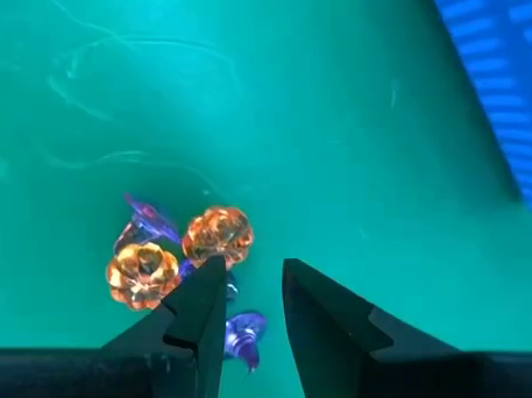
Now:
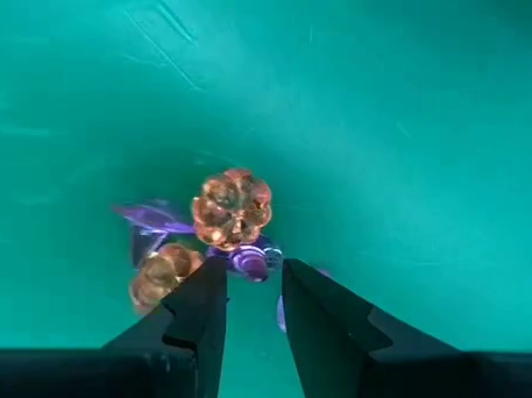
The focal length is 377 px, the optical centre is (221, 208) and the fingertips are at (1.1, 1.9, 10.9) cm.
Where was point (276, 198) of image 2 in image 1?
[256, 241]
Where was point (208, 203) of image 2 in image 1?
[204, 226]
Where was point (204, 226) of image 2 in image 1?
[193, 242]
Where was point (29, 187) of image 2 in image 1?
[61, 151]
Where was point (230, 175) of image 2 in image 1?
[228, 212]
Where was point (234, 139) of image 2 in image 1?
[237, 186]
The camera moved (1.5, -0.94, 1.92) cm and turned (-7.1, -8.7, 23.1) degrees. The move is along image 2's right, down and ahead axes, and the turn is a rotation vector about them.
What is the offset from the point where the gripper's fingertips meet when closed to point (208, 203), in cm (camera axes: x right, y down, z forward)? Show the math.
Match in image 1: (204, 226)
Lens distortion: small
Without the rotation = (204, 226) rotated by (7.1, 8.7, -23.1) degrees = (259, 174)
Shift in x = 259 − 208 = 51 px
Pixels from centre = 259 − 221 = 38 px
Depth = (focal length × move right − pixels from centre × move ahead) / shift = (377 × 1.5 − 38 × 1.92) / 51 = (565.5 − 72.96) / 51 = 492.54 / 51 = 9.7 cm
Right of the camera = (x − centre x) × depth / focal length = (208 − 221) × 9.7 / 377 = -0.3 cm
Down from the camera = (y − centre y) × depth / focal length = (203 − 208) × 9.7 / 377 = -0.1 cm
Offset = (right, down, depth) − fingertips = (-0.3, -0.1, 9.7) − (1.1, 1.9, 10.9) = (-1.4, -2.0, -1.2) cm
Between the fingers? no
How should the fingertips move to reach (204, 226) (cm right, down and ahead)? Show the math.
Match in image 1: (193, 242)
Lens distortion: small
Without the rotation = (193, 242) rotated by (7.1, 8.7, -23.1) degrees = (255, 193)
Shift in x = 255 − 204 = 51 px
Pixels from centre = 255 − 221 = 34 px
Depth = (focal length × move right − pixels from centre × move ahead) / shift = (377 × 1.5 − 34 × 1.92) / 51 = (565.5 − 65.28) / 51 = 500.22 / 51 = 9.8 cm
Right of the camera = (x − centre x) × depth / focal length = (204 − 221) × 9.8 / 377 = -0.4 cm
Down from the camera = (y − centre y) × depth / focal length = (226 − 208) × 9.8 / 377 = 0.5 cm
Offset = (right, down, depth) − fingertips = (-0.4, 0.5, 9.8) − (1.1, 1.9, 10.9) = (-1.5, -1.4, -1.1) cm
Between the fingers? maybe
